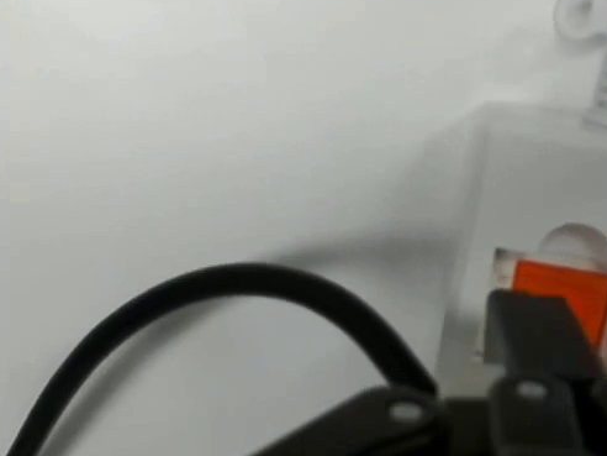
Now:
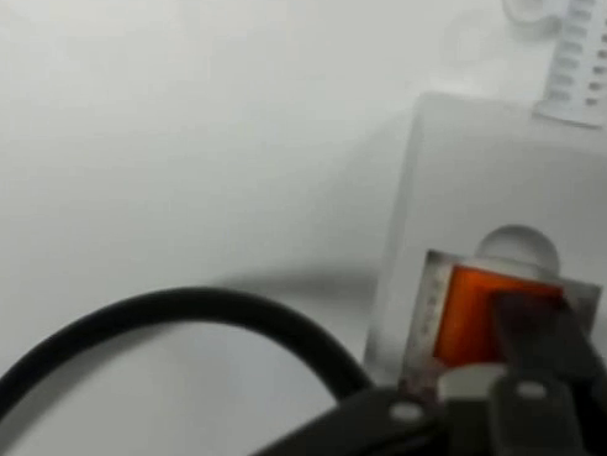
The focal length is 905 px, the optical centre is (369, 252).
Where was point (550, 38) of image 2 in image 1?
[598, 50]
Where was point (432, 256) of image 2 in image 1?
[499, 253]
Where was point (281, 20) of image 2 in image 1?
[348, 40]
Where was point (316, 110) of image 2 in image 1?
[380, 121]
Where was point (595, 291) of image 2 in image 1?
out of view
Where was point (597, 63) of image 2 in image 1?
out of view
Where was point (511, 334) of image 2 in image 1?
on the gripper
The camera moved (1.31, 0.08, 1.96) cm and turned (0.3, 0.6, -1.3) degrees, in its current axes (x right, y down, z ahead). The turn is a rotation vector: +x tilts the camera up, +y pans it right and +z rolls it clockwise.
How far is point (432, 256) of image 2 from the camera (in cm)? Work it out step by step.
Match in image 1: (499, 253)
Lens distortion: small
Without the rotation = (499, 253) rotated by (-0.3, -0.6, 1.3) degrees = (489, 261)
Shift in x = 489 − 432 = 57 px
Pixels from centre = 489 − 369 = 120 px
Depth = (focal length × move right − pixels from centre × move ahead) / shift = (905 × 1.31 − 120 × 1.96) / 57 = (1185.55 − 235.2) / 57 = 950.35 / 57 = 16.7 cm
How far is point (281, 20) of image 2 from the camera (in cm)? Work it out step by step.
Match in image 1: (348, 40)
Lens distortion: small
Without the rotation = (348, 40) rotated by (-0.3, -0.6, 1.3) degrees = (343, 44)
Shift in x = 343 − 281 = 62 px
Pixels from centre = 343 − 369 = -26 px
Depth = (focal length × move right − pixels from centre × move ahead) / shift = (905 × 1.31 − (-26) × 1.96) / 62 = (1185.55 − (-50.96)) / 62 = 1236.51 / 62 = 19.9 cm
